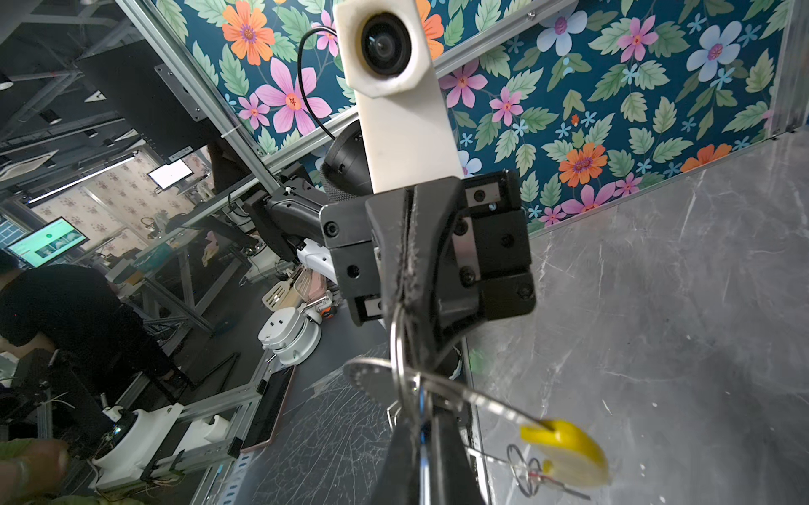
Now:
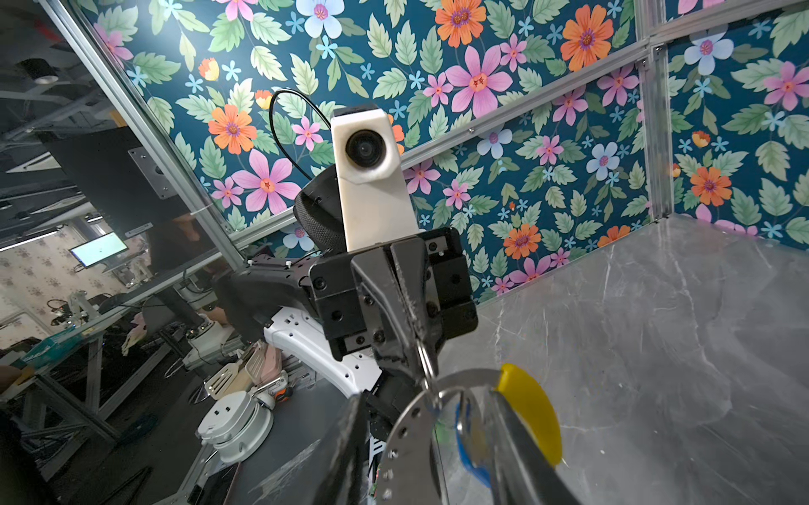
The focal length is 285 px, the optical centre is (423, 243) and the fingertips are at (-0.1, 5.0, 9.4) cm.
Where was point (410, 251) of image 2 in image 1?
[437, 195]
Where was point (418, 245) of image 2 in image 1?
[449, 186]
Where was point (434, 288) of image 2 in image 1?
[472, 248]
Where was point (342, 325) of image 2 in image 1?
[358, 283]
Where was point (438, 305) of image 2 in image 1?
[477, 272]
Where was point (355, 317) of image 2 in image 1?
[373, 275]
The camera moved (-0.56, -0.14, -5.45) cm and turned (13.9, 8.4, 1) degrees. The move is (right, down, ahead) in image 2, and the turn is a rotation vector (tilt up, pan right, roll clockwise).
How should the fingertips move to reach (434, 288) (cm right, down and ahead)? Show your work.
Same point in image 1: (472, 248)
Lens distortion: small, but non-square pixels can throw off triangulation
Depth ~ 18.9 cm
Right of the camera ~ 0.7 cm
Down from the camera ~ 2.8 cm
From the fingertips = (right, down, depth) - fingertips = (0.7, 2.8, 18.9) - (-0.1, 5.0, 9.4) = (0.8, -2.2, 9.5) cm
Between the fingers? no
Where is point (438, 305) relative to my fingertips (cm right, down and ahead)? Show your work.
Same point in image 1: (477, 272)
Lens distortion: small, but non-square pixels can throw off triangulation
Depth ~ 18.7 cm
Right of the camera ~ 1.0 cm
Down from the camera ~ 3.8 cm
From the fingertips = (right, down, depth) - fingertips = (1.0, 3.8, 18.7) - (-0.1, 5.0, 9.4) = (1.1, -1.2, 9.3) cm
Between the fingers? no
